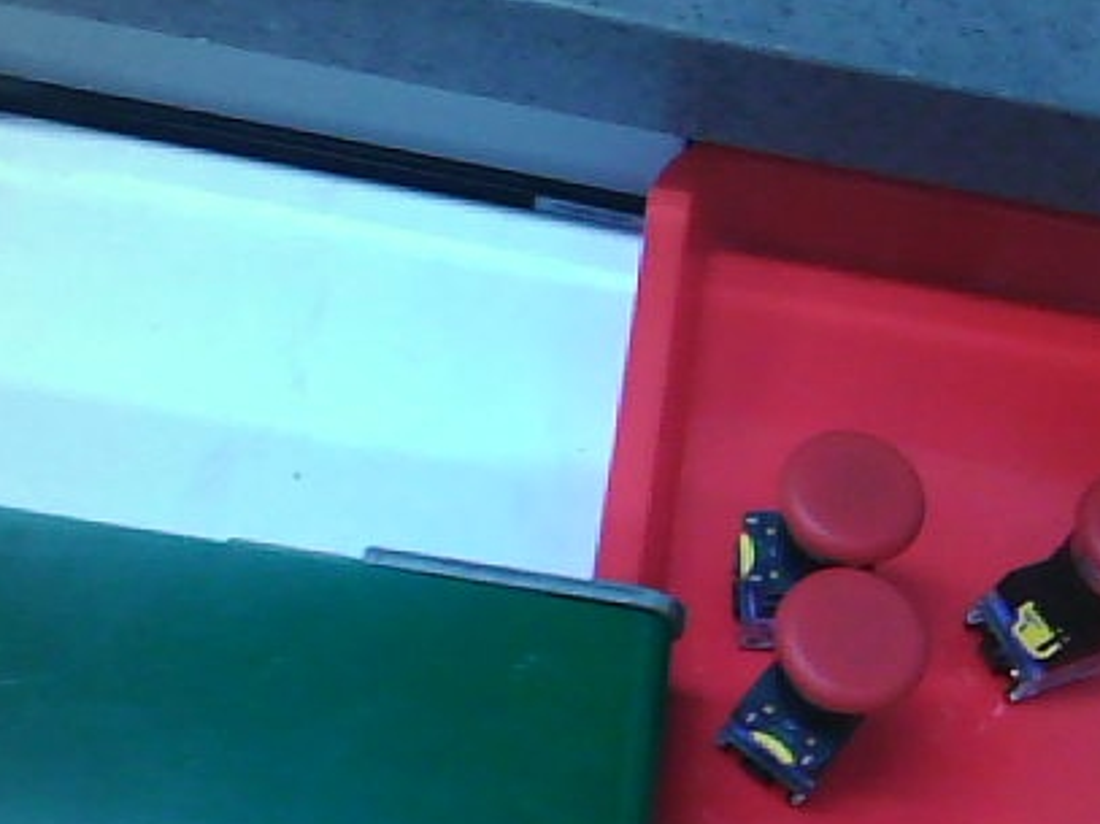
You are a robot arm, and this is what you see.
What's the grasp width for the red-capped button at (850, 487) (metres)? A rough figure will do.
0.04 metres
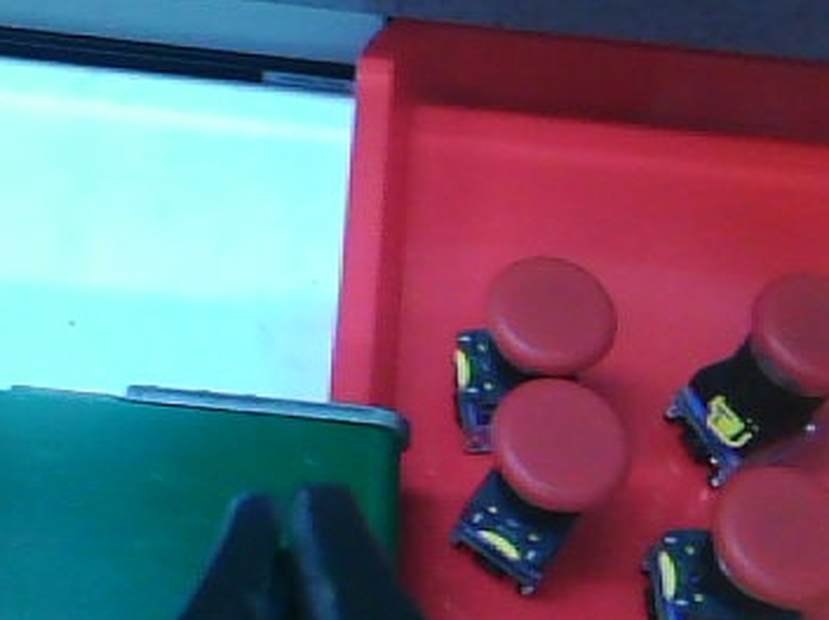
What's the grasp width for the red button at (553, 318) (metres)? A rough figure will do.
0.04 metres
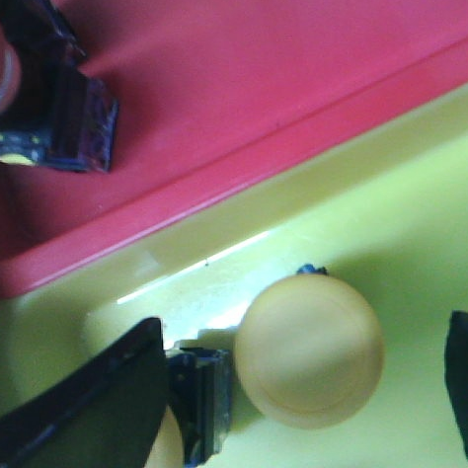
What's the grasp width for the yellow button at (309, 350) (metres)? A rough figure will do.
0.04 metres
